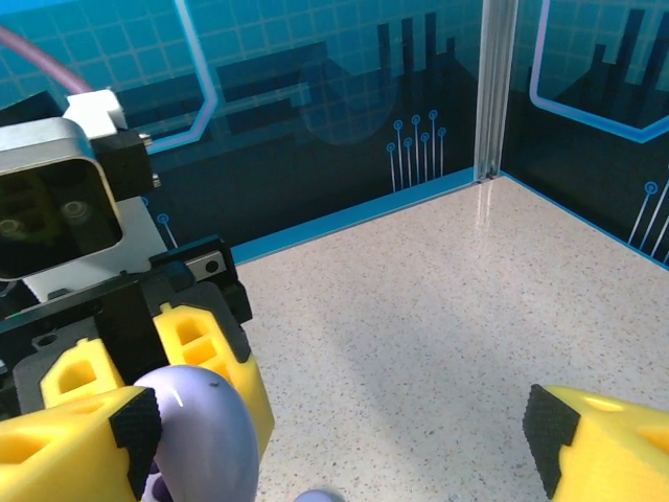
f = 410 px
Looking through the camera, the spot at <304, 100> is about 67.3 cm away.
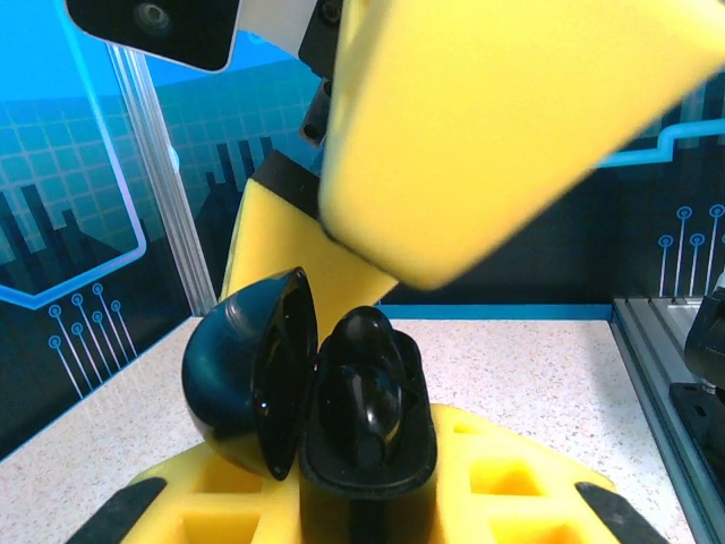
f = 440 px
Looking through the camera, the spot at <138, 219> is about 75.7 cm away.
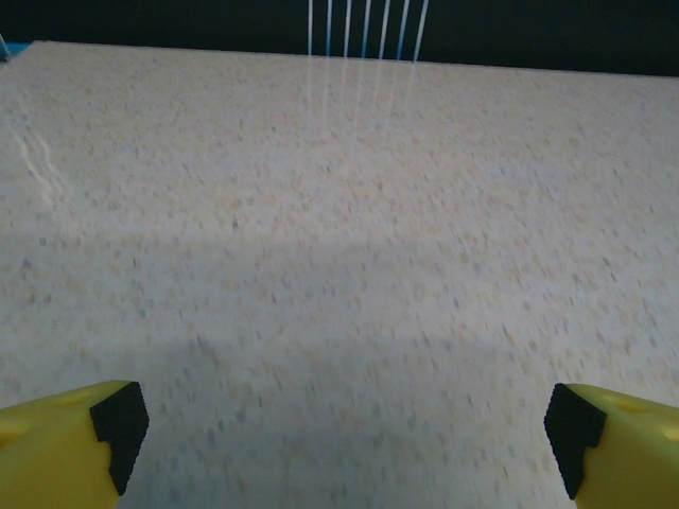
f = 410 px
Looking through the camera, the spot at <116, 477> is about 8.4 cm away.
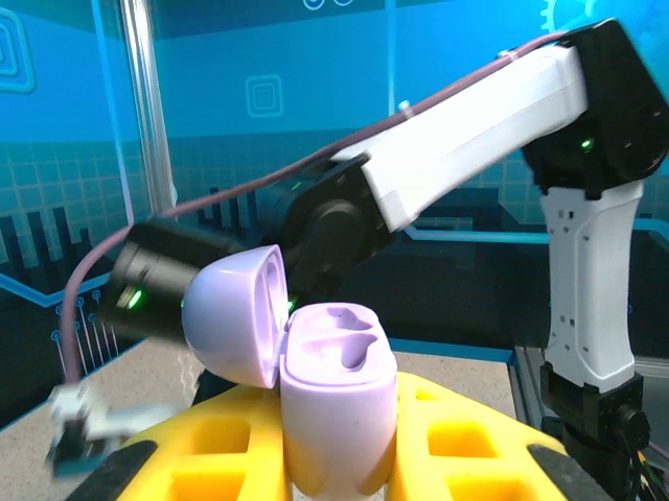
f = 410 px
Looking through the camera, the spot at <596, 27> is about 26.2 cm away.
